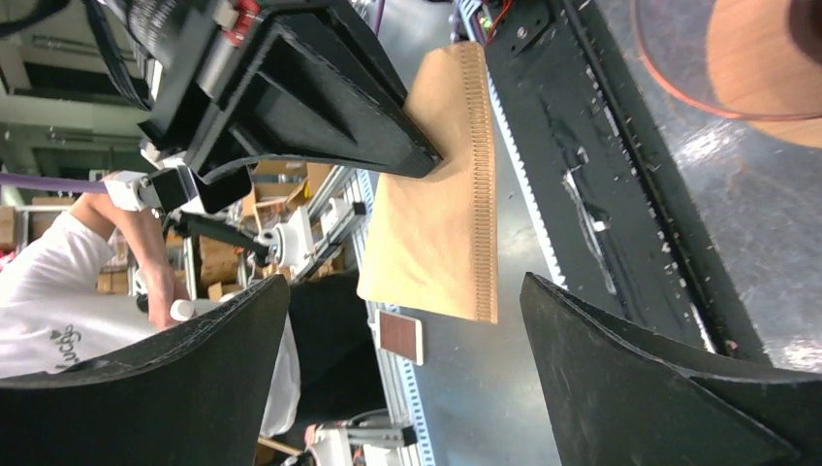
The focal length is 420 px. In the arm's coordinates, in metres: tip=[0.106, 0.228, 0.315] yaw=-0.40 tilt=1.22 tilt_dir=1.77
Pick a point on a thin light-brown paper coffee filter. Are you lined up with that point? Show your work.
Thin light-brown paper coffee filter: at (429, 264)
Where the gripper would land if lowered vertically: (490, 276)
Gap right in the image ≈ -0.025 m
Gap up in the image ≈ 0.003 m
Image right, in the arm's axes = (cos(yaw), sin(yaw)) = (cos(-0.40), sin(-0.40)) = (0.921, -0.389)
Image up, in the arm's axes = (-sin(yaw), cos(yaw)) = (0.389, 0.921)
Move = gap right × image right + gap up × image up = -0.025 × (0.921, -0.389) + 0.003 × (0.389, 0.921) = (-0.022, 0.012) m
Target = tip + move = (0.106, 0.228) + (-0.022, 0.012) = (0.084, 0.240) m
Length of the move = √((-0.022)² + 0.012²) = 0.025 m
Lined up (within 0.02 m)? 0.025 ≥ 0.02, so no
